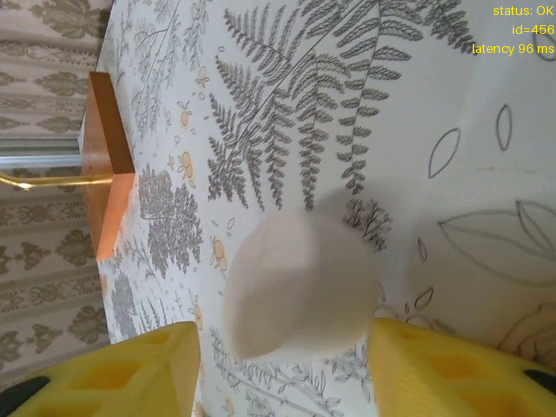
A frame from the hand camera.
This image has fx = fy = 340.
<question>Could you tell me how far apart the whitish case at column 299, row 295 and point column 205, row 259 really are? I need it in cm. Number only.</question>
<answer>11.8</answer>
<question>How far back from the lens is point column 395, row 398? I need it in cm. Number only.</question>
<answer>7.4</answer>
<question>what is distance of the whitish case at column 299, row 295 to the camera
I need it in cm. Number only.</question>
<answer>9.2</answer>
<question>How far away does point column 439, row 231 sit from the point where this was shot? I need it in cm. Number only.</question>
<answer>8.2</answer>
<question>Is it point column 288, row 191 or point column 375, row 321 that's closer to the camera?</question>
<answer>point column 375, row 321</answer>
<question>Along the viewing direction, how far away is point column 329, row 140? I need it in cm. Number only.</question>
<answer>10.8</answer>
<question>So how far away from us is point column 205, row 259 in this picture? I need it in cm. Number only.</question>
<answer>19.9</answer>
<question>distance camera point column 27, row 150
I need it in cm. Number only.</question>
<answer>58.2</answer>
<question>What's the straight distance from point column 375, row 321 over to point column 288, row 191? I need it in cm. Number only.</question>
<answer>5.8</answer>
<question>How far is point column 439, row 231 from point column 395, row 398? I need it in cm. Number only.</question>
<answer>4.0</answer>
